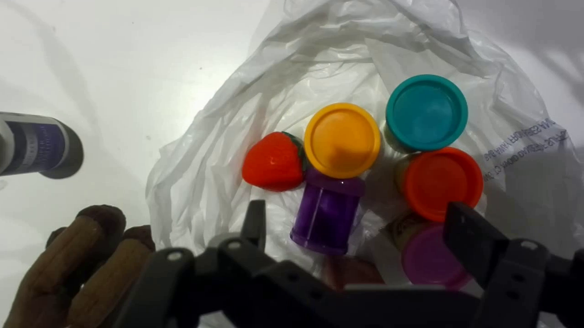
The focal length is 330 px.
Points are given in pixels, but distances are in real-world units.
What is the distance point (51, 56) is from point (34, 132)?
76 millimetres

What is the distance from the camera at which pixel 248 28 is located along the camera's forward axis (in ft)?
0.89

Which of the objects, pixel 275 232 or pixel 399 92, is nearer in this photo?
pixel 399 92

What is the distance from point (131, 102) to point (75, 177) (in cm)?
8.2

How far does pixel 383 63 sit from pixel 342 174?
0.309 ft

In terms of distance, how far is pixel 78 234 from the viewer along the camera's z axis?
0.820ft

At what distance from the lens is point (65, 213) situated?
0.956ft

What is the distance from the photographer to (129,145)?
0.932 ft

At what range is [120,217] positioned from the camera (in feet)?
0.93

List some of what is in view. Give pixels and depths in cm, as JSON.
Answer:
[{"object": "teal-lidded tub", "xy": [426, 113], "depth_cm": 22.5}, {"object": "red toy strawberry", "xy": [273, 161], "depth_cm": 24.1}, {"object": "red-lidded tub", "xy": [443, 184], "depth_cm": 23.0}, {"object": "purple jar", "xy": [325, 218], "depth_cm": 24.4}, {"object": "magenta-lidded tub", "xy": [434, 257], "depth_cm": 23.3}, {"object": "orange-lidded tub", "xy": [342, 140], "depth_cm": 22.7}]

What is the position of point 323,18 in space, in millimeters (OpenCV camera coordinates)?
(19, -95, 214)

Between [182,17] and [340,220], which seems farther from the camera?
[182,17]

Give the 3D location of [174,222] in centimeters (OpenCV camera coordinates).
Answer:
(-9.1, 4.2, 25.5)

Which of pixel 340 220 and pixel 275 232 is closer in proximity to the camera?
pixel 340 220

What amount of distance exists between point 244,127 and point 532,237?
0.23 metres

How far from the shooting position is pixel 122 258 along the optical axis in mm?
250

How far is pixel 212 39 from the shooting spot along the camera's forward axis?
0.27 metres

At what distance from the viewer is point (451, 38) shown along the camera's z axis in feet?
0.70
